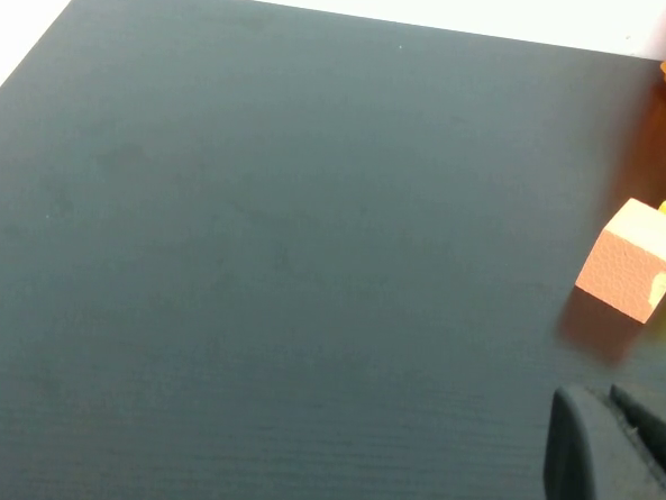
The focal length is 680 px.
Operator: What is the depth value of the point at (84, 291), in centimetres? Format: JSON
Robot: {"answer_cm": 29.4}
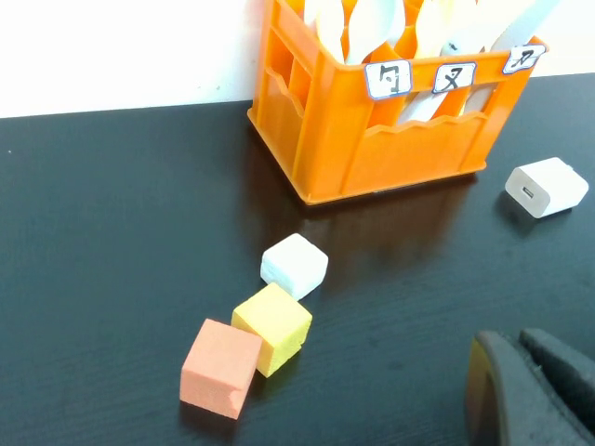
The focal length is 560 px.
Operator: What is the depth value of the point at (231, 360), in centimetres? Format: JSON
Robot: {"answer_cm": 32.2}
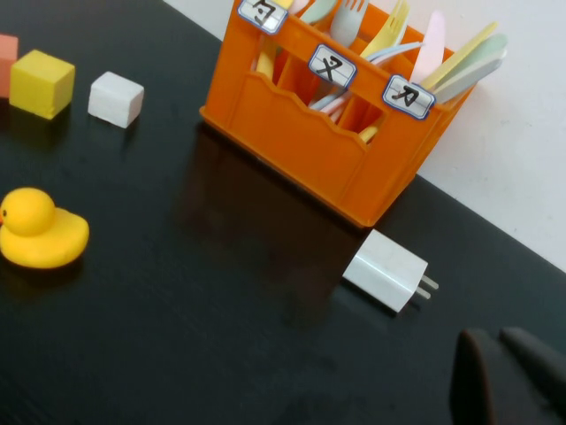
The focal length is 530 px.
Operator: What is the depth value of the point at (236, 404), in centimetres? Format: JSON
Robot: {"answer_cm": 31.0}
